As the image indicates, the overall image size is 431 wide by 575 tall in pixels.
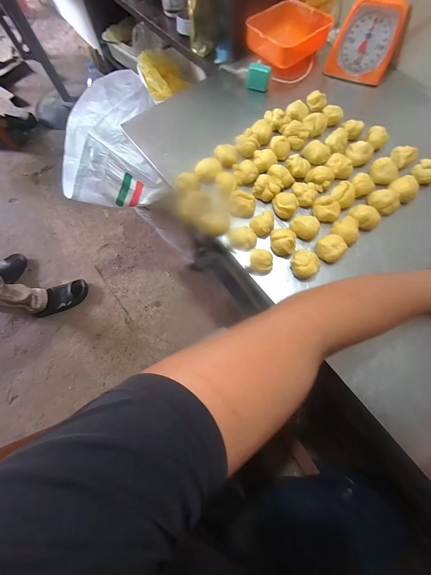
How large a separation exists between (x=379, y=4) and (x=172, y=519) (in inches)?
30.69

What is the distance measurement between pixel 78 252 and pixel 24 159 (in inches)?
32.45

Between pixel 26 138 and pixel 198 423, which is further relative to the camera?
pixel 26 138

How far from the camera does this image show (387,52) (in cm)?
47.4

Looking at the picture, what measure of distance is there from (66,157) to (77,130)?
0.08 meters

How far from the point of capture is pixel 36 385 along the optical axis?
104.8cm

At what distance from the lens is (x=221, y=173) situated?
0.42 m

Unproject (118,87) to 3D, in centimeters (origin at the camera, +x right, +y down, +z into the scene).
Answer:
(-26.7, -54.8, 65.2)

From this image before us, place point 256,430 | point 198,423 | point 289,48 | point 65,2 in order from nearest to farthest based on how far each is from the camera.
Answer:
point 198,423 < point 256,430 < point 289,48 < point 65,2

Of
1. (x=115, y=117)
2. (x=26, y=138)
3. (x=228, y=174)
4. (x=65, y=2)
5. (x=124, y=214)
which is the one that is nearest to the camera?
(x=228, y=174)

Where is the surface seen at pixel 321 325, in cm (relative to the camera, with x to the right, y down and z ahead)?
(10.2, 3.6, 22.8)

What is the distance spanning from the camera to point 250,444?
0.573 ft

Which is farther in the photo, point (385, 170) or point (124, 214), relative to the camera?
point (124, 214)

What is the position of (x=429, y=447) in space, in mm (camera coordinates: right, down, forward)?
(281, 210, 311)

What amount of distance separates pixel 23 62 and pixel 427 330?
283.2cm

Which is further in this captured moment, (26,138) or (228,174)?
(26,138)

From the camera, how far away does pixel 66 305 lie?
1142mm

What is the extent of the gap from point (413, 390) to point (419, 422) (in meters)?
0.04

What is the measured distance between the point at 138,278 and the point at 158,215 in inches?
13.20

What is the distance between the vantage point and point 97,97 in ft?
2.23

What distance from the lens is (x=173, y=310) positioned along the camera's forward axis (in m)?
1.18

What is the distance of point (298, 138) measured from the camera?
0.46 meters

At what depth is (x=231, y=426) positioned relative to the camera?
0.531 ft
